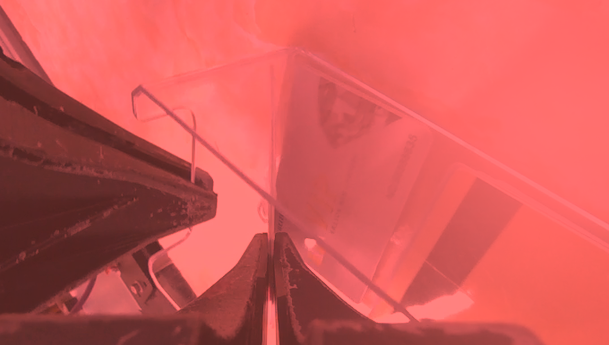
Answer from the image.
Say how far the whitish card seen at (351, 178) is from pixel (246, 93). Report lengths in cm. 6.2
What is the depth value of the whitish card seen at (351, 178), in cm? 14.1
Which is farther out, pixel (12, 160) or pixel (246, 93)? pixel (246, 93)
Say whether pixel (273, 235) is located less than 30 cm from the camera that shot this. yep
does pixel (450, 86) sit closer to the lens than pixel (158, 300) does yep
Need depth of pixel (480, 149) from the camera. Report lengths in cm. 11.1
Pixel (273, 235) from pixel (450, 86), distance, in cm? 7.3
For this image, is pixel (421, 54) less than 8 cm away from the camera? nope
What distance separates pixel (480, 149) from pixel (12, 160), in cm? 12.3
